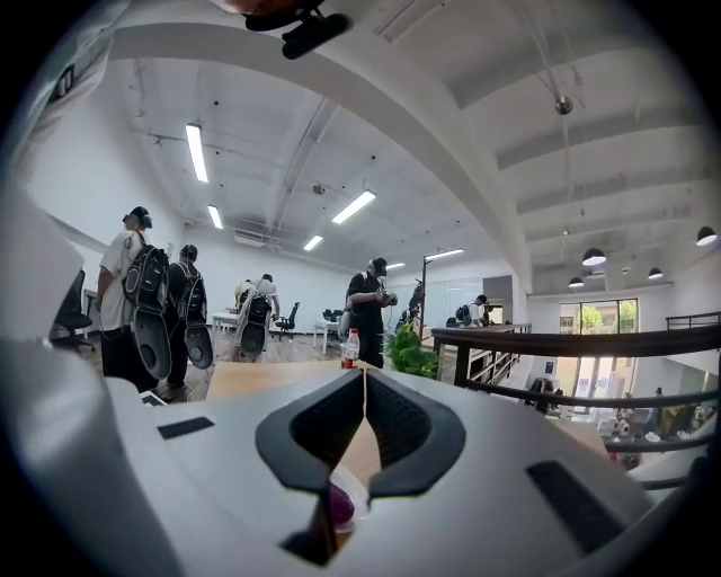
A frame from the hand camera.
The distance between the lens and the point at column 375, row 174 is 279cm.
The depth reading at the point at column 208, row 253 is 418cm.
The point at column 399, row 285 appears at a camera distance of 609cm.
